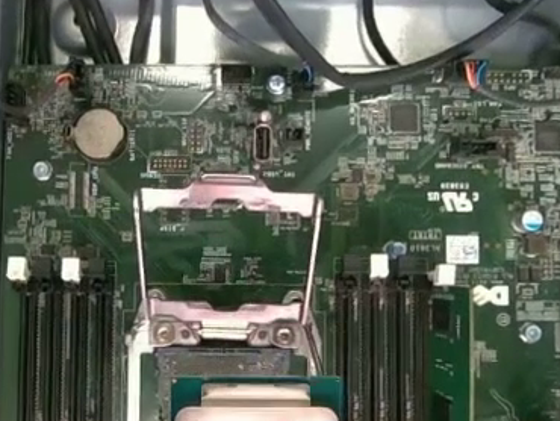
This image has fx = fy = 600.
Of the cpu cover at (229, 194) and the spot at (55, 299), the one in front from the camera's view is the cpu cover at (229, 194).
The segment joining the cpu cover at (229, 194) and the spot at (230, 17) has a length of ten centimetres.
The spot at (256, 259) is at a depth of twenty-four centimetres.
